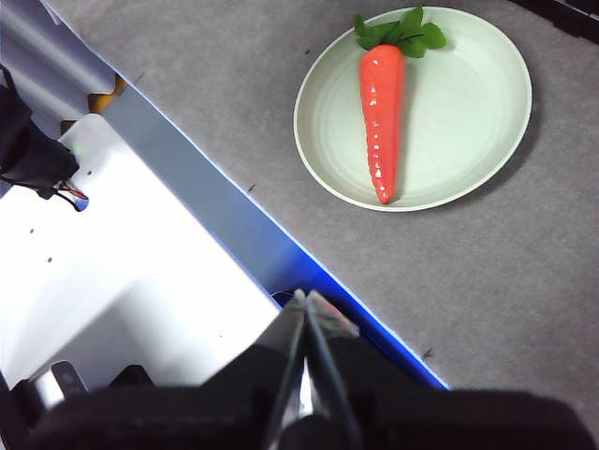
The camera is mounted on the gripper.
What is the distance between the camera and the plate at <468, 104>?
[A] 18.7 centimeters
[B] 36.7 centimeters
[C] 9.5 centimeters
B
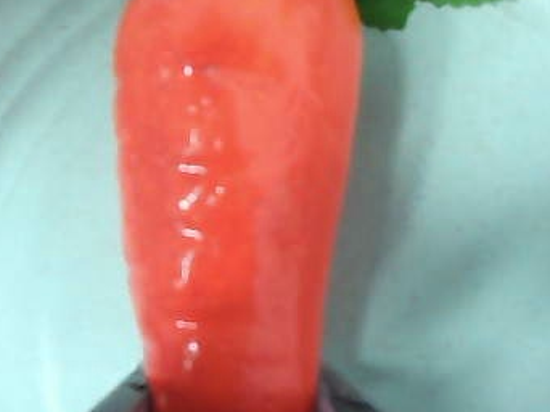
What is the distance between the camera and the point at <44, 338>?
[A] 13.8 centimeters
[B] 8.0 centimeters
A
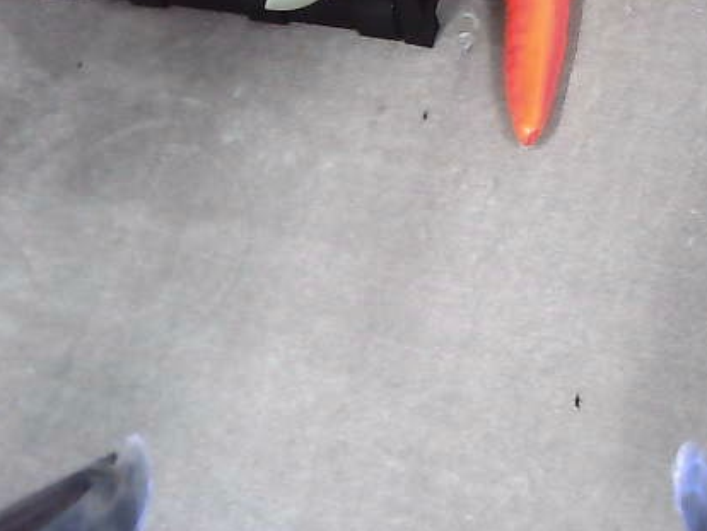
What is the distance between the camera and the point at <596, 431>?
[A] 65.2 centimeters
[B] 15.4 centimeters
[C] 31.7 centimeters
C
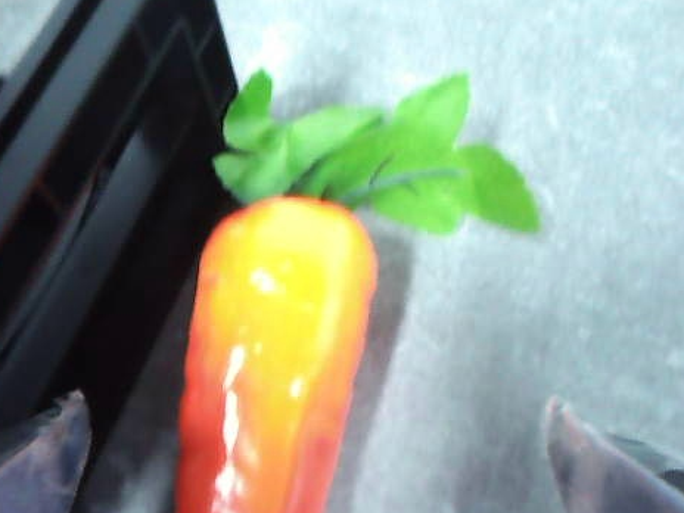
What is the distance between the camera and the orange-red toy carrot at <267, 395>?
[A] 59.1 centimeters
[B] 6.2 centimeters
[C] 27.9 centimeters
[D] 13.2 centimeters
D
